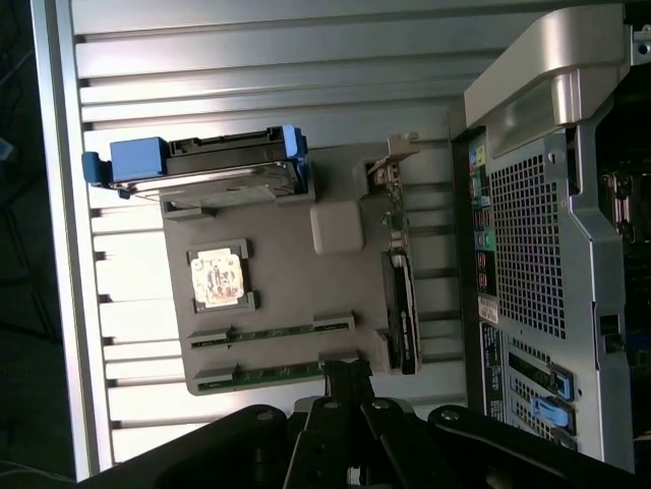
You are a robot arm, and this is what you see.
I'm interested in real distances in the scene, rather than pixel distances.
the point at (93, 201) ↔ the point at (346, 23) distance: 28 cm
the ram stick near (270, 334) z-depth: 35 cm
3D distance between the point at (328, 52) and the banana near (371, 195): not found
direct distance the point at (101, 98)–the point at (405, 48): 28 cm
